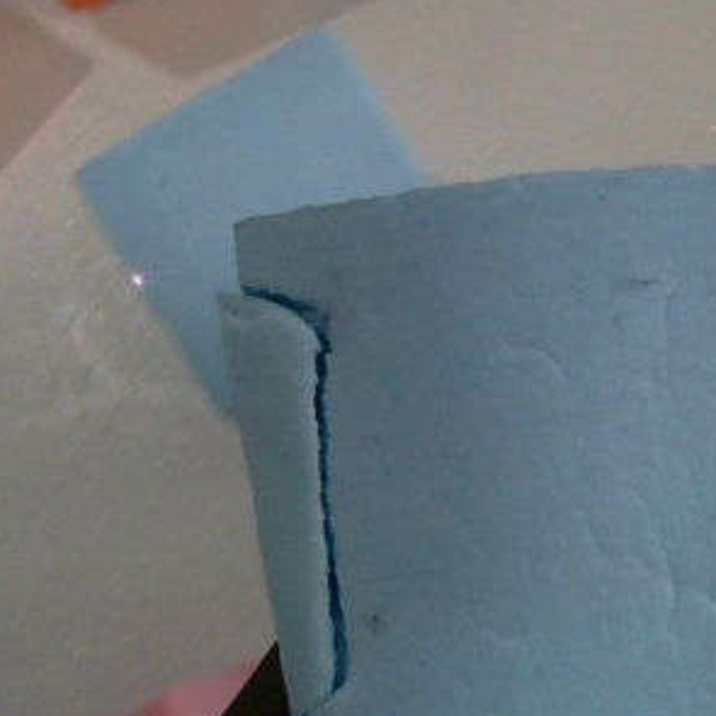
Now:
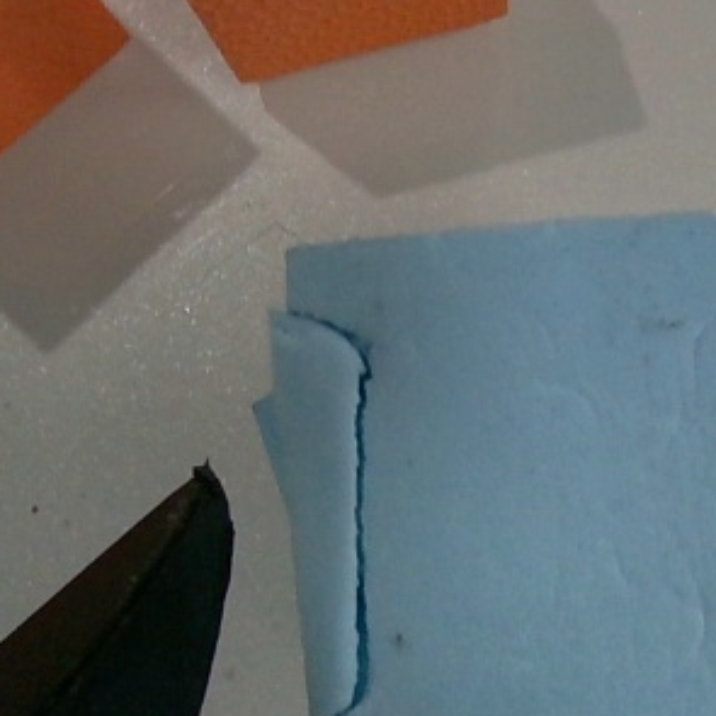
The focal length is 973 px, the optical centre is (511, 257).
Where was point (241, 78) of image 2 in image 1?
[71, 5]
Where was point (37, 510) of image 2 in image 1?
out of view
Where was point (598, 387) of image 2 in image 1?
moved
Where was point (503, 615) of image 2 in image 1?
moved
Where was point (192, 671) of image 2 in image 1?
on the gripper
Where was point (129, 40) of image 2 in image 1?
out of view
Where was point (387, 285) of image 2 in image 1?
moved
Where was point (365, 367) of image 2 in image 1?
moved
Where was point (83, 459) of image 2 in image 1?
out of view
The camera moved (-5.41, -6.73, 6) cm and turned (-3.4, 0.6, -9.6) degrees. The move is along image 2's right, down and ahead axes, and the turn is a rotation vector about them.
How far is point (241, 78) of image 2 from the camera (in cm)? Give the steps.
Same point in image 1: (71, 5)
Lens distortion: small
Without the rotation = (71, 5) rotated by (3.4, -0.6, 9.6) degrees = (104, -132)
Shift in y = -132 − 78 = -210 px
Pixels from centre = -132 − 257 = -389 px
Depth = (focal length × move down − pixels from centre × move ahead) / shift = (973 × (-6.73) − (-389) × 6) / (-210) = (-6548.29 − (-2334)) / (-210) = -4214.29 / (-210) = 20.1 cm
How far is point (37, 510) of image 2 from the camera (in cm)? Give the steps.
Same point in image 1: out of view, so can't triangulate
Depth by eye ≈ 18.8 cm
